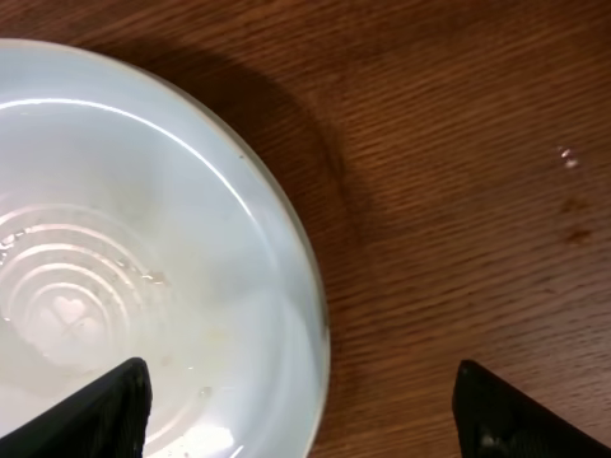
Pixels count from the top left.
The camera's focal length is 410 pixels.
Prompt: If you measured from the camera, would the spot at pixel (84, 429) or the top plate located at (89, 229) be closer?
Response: The spot at pixel (84, 429)

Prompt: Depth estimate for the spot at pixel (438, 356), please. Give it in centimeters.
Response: 15.3 cm

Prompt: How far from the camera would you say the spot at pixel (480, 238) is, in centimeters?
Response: 14.4 cm

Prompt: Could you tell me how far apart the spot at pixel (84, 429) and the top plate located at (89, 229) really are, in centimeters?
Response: 9.4 cm

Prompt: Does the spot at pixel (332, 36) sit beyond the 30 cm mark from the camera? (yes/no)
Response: No

